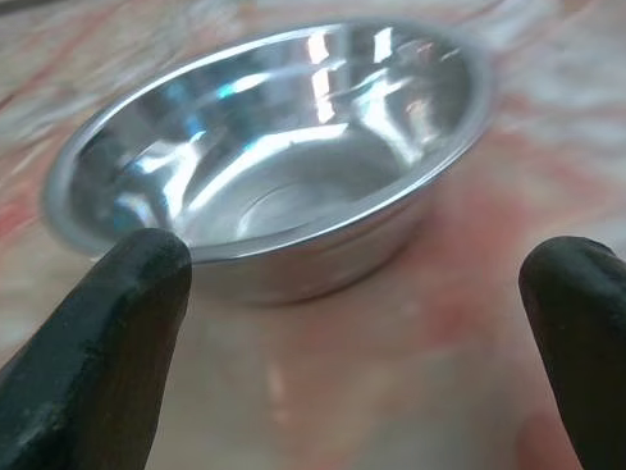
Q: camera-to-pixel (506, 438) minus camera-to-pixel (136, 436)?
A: The depth of pixel (506, 438) minus the depth of pixel (136, 436) comes out to 3.0 cm.
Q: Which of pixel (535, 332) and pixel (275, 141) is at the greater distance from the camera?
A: For pixel (535, 332) versus pixel (275, 141), the deeper object is pixel (275, 141).
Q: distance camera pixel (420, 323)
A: Seen from the camera, pixel (420, 323) lies at a depth of 13.2 cm.
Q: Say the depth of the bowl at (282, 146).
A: From the lens, the bowl at (282, 146) is about 19.6 cm away.
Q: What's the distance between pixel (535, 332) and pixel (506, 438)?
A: The estimated distance from pixel (506, 438) to pixel (535, 332) is 2.5 cm.
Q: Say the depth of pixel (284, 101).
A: The distance from the camera to pixel (284, 101) is 19.6 cm.
